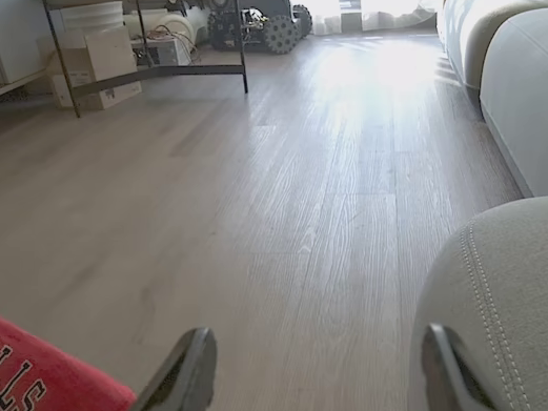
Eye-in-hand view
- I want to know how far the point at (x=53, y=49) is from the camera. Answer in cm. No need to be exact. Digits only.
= 247
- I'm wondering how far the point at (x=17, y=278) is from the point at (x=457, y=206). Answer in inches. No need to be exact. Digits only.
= 40
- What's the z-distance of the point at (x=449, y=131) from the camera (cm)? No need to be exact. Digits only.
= 174
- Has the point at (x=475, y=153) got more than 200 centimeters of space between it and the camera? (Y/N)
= N
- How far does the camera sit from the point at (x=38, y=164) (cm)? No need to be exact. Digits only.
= 187
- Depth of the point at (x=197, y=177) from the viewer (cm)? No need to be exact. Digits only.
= 161
